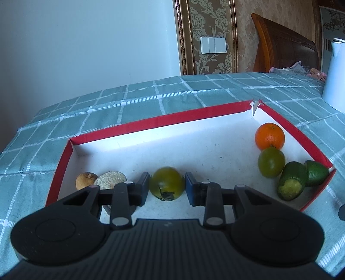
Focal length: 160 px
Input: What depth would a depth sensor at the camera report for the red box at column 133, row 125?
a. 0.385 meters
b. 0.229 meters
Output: b. 0.229 meters
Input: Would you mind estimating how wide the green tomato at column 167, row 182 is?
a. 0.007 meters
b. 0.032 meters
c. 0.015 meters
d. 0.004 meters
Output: b. 0.032 meters
